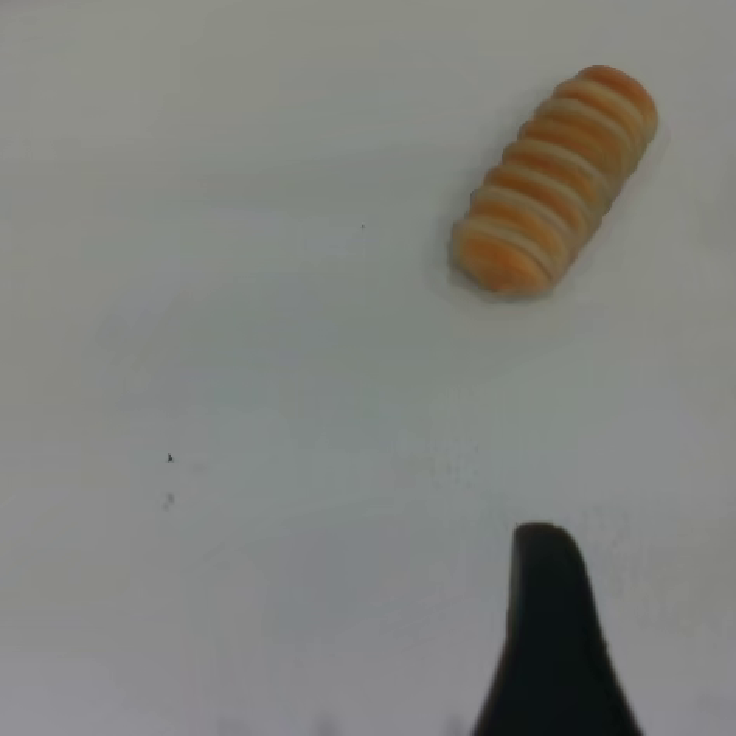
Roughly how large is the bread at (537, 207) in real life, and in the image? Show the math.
True span ≈ 14.4 cm
Opposite edges: (483, 289), (627, 73)
Span in pixels = sqrt((627 - 483)^2 + (289 - 73)^2) = 260 px
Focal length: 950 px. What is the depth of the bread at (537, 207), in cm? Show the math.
Depth = focal length * true span / span in pixels = 950 * 14.4 / 260 = 52.6 cm
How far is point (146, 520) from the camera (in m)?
0.463
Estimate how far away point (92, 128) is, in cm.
55.3
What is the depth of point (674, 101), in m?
0.560
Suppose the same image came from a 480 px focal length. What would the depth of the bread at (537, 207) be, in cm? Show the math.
Depth = focal length * true span / span in pixels = 480 * 14.4 / 260 = 26.6 cm
